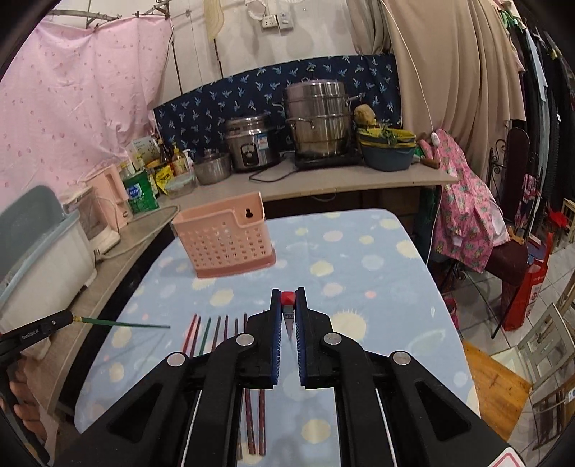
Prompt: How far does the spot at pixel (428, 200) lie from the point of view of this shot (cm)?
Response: 81.4

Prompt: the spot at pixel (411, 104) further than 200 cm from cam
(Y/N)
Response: N

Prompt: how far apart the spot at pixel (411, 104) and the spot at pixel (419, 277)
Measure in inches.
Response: 38.9

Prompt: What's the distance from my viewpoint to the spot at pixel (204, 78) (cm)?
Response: 101.5

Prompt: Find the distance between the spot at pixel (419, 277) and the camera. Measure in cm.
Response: 35.9

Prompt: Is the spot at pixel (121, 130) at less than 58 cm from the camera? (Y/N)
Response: N

